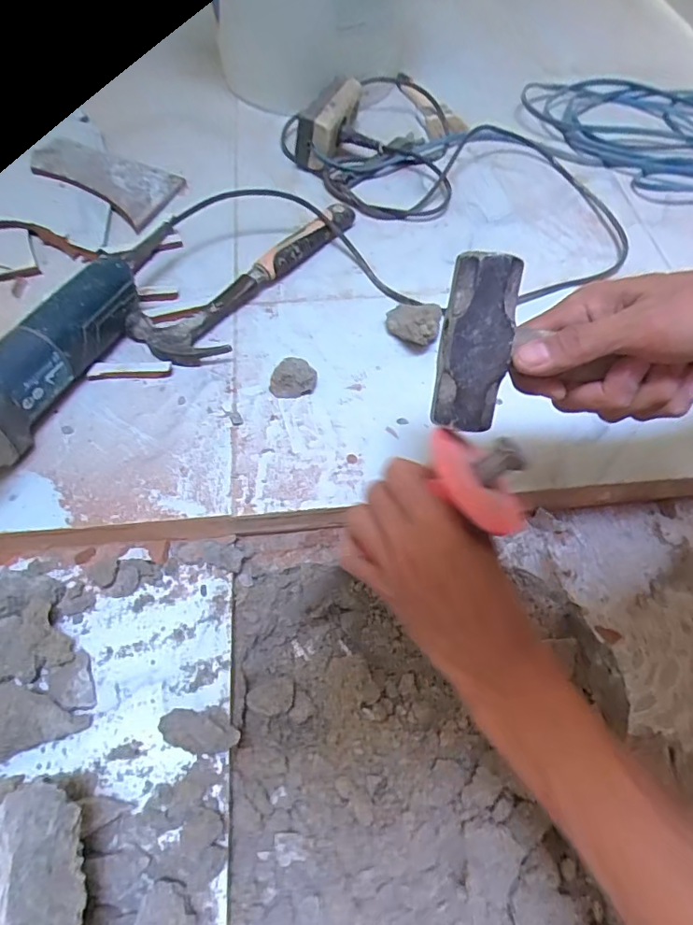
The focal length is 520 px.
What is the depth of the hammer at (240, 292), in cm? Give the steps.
Opposite edges: (129, 337), (353, 216)
Physical span parallel to the image plane ≈ 27.1 cm
Span in the image = √((353 − 129)² + (337 − 216)²) = 255 px
Distance from the camera = focal length × physical span ÷ span in the image = 520 × 27.1 ÷ 255 = 55.3 cm
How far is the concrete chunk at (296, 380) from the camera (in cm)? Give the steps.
Opposite edges: (270, 378), (317, 378)
Physical span parallel to the image plane ≈ 4.5 cm
Span in the image = 317 − 270 = 47 px
Distance from the camera = focal length × physical span ÷ span in the image = 520 × 4.5 ÷ 47 = 49.8 cm
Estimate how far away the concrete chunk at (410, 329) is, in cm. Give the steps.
Opposite edges: (385, 326), (440, 326)
Physical span parallel to the image plane ≈ 5.6 cm
Span in the image = 440 − 385 = 55 px
Distance from the camera = focal length × physical span ÷ span in the image = 520 × 5.6 ÷ 55 = 52.9 cm
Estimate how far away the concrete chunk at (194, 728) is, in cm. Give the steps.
Opposite edges: (161, 733), (238, 730)
Physical span parallel to the image plane ≈ 5.4 cm
Span in the image = √((238 − 161)² + (733 − 730)²) = 77 px
Distance from the camera = focal length × physical span ÷ span in the image = 520 × 5.4 ÷ 77 = 36.5 cm
